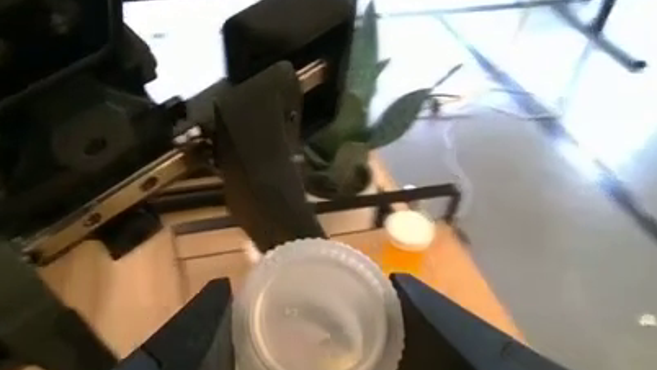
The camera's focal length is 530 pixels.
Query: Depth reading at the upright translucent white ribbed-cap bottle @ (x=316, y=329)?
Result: Around 0.10 m.
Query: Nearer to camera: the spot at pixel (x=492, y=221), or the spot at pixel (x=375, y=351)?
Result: The spot at pixel (x=375, y=351).
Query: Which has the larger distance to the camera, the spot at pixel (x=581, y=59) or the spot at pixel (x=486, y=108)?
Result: The spot at pixel (x=581, y=59).
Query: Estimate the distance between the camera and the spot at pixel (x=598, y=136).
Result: Around 2.39 m.
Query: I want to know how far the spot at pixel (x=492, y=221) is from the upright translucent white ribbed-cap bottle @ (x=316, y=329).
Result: Around 1.92 m.
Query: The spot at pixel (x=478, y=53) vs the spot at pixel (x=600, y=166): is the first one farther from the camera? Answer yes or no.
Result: Yes.
